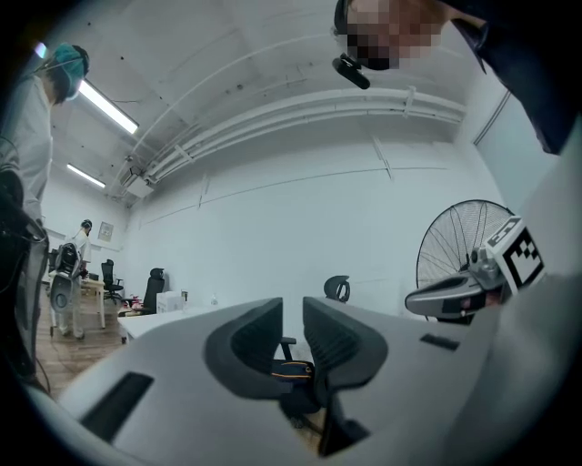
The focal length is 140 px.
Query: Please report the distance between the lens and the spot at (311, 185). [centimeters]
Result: 137.9 centimeters
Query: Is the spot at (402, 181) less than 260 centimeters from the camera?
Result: Yes
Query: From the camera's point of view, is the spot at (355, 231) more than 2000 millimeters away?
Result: No
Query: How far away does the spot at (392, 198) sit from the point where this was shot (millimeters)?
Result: 1124 millimeters
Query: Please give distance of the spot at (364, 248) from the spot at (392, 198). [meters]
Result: 0.580 meters
